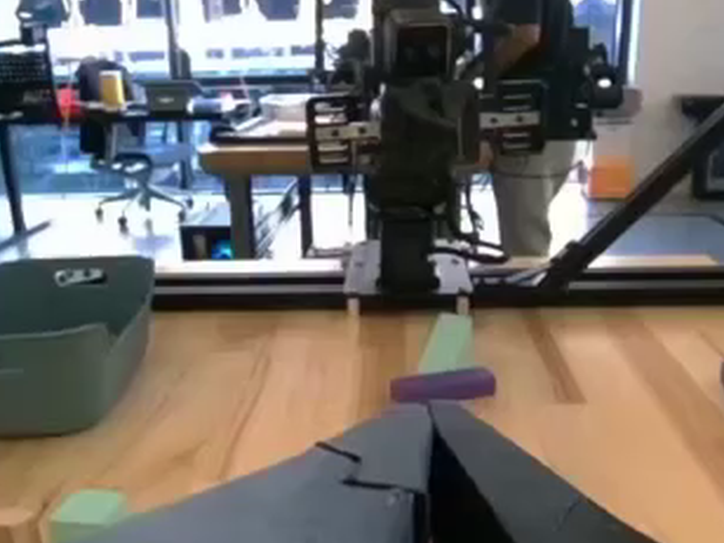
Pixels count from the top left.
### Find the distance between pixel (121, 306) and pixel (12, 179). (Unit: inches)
~157.2in

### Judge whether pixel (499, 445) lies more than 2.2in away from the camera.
yes

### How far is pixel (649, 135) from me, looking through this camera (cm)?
~392.4cm

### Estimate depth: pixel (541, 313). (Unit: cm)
~73.2cm

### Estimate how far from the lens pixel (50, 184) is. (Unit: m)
~4.371m

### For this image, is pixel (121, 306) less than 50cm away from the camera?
no

